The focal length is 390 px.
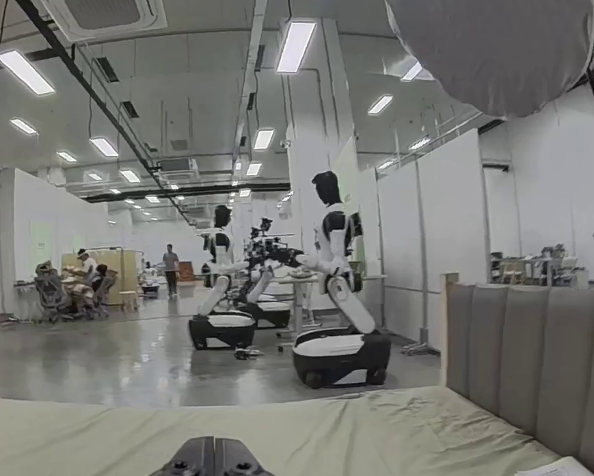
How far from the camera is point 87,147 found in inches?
322.92

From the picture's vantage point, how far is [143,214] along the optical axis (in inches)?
329.06

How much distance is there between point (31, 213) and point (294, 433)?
319.16 inches

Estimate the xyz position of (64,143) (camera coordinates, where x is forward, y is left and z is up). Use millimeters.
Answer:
(8059, 5452, 2426)

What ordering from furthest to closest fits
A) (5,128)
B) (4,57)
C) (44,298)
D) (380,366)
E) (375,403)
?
(5,128) → (44,298) → (4,57) → (380,366) → (375,403)

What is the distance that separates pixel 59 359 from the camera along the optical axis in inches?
140.78

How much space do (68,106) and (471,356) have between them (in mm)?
9493

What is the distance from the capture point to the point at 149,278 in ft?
26.594

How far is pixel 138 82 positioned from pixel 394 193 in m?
6.404

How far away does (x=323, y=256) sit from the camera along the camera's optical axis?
9.132ft

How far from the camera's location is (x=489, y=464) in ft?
2.197

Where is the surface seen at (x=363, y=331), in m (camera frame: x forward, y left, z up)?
(2.833, -0.512, -0.677)

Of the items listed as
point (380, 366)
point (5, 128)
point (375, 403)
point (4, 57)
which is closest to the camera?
point (375, 403)

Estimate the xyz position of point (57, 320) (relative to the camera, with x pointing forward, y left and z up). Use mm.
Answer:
(6239, 4491, -1517)

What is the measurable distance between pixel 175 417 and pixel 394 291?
143.66 inches

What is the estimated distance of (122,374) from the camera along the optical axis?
3.122 metres

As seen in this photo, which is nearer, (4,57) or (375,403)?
(375,403)

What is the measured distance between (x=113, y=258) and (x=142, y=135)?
11.912 ft

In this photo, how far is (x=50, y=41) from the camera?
139.37 inches

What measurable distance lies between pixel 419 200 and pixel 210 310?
97.56 inches

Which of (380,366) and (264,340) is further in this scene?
(264,340)

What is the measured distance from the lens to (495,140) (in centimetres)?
953.1

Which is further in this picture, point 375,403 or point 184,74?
point 184,74
